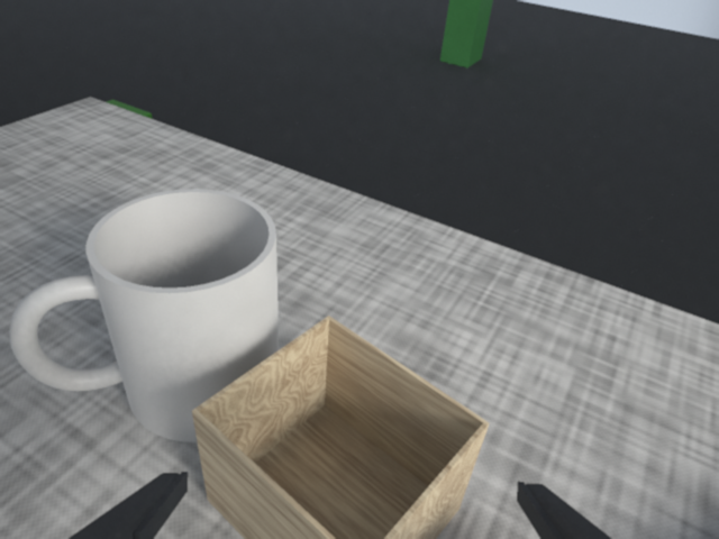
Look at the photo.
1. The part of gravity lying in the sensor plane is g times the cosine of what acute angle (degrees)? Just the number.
38
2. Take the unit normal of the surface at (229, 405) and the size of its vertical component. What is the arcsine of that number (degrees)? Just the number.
0
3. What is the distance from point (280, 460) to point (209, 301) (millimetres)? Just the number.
89
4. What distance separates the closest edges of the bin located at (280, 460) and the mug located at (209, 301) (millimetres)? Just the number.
17
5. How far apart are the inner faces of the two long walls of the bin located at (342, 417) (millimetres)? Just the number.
69
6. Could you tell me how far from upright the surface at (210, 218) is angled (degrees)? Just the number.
0
